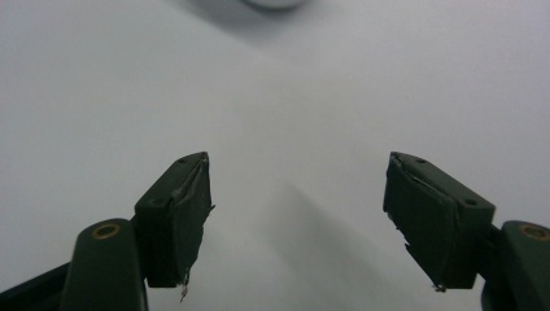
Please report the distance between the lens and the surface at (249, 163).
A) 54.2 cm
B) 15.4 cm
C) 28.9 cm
B
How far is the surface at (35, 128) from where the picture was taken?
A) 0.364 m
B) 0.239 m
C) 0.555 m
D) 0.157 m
D
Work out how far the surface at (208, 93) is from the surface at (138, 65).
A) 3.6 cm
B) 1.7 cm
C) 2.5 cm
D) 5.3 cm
D
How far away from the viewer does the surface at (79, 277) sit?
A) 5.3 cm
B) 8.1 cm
A
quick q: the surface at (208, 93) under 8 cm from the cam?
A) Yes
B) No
B
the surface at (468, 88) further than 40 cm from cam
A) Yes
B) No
B
